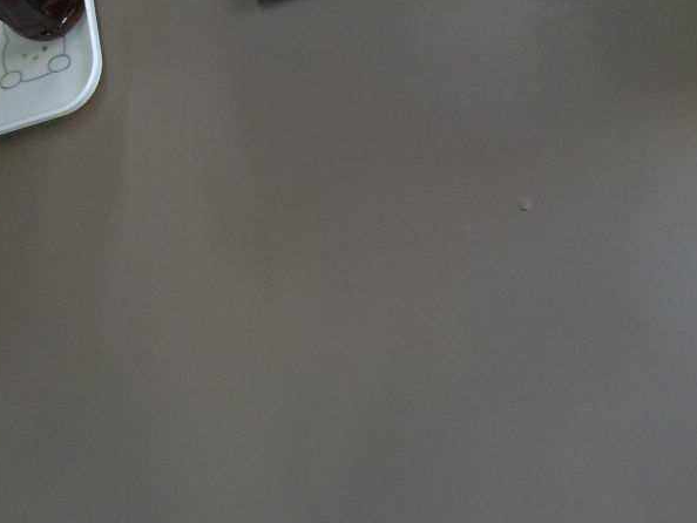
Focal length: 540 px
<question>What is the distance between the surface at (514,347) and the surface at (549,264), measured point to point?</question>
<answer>50 mm</answer>
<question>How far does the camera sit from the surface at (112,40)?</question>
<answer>372 mm</answer>
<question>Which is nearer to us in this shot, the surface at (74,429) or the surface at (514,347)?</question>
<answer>The surface at (514,347)</answer>
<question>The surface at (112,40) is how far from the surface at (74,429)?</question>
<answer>263 mm</answer>
